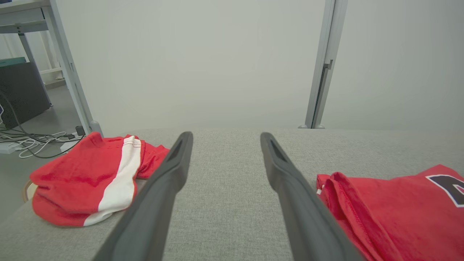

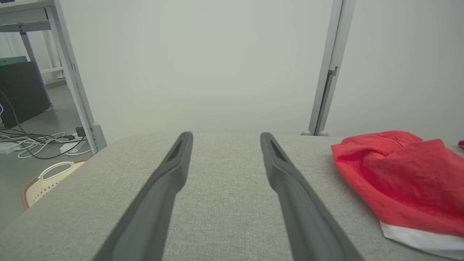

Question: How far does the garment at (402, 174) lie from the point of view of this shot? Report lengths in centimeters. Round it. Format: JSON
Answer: {"value_cm": 21}

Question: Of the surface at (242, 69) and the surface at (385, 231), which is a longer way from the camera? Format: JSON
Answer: {"value": "surface at (242, 69)"}

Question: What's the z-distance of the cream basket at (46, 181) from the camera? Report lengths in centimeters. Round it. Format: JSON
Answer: {"value_cm": 62}

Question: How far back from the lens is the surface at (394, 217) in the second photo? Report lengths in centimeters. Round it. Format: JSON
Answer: {"value_cm": 20}

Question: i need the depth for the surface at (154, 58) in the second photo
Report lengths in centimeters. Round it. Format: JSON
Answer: {"value_cm": 68}

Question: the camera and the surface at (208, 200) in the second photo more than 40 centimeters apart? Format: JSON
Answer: {"value": false}

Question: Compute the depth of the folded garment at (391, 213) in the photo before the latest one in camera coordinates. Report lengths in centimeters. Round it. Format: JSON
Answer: {"value_cm": 18}

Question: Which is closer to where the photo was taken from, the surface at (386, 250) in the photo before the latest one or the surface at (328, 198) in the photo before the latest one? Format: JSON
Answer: {"value": "surface at (386, 250) in the photo before the latest one"}

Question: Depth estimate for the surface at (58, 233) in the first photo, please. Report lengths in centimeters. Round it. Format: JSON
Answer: {"value_cm": 21}

